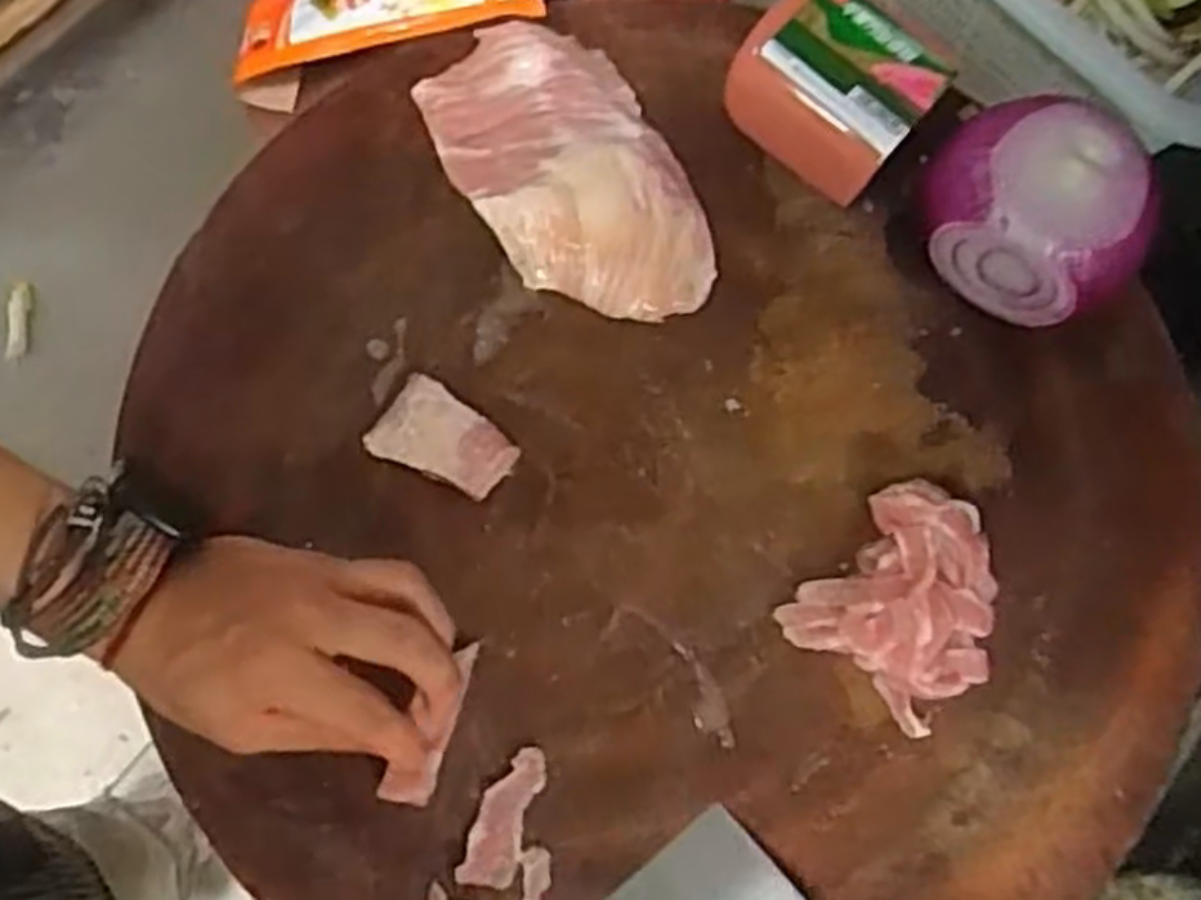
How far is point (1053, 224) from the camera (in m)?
0.46
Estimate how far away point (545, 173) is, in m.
0.51
